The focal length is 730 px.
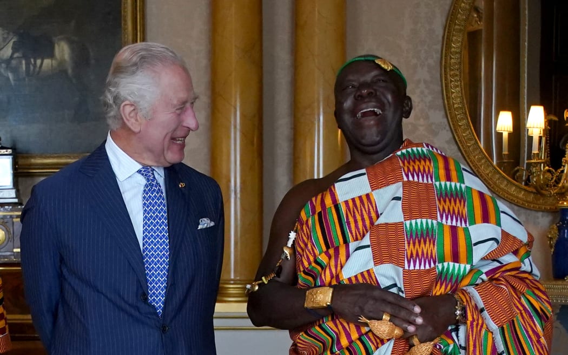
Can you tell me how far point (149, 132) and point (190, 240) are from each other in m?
0.37

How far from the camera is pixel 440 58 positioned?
18.0 feet

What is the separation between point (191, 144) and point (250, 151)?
0.56 meters

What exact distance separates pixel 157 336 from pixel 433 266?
2.77 feet

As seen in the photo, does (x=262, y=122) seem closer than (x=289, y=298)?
No

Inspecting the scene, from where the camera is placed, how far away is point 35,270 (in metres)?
2.22

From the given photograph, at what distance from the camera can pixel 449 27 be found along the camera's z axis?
5.43 meters

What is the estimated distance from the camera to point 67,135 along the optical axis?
5504 millimetres

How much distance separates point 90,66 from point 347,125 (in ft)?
11.7

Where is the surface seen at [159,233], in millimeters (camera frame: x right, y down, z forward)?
(-383, 173, 2254)

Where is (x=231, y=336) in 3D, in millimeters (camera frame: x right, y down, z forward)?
(-356, 1076, 4934)

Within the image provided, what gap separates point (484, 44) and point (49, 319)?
4.02 metres

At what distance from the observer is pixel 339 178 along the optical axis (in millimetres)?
2424

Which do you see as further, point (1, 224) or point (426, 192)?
point (1, 224)

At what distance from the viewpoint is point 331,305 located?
2121 millimetres

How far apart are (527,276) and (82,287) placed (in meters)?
1.36

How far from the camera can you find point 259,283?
7.75 feet

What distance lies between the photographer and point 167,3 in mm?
5508

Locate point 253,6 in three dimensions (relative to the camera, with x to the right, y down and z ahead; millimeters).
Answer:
(-215, -1199, 5133)

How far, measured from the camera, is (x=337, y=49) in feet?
17.0
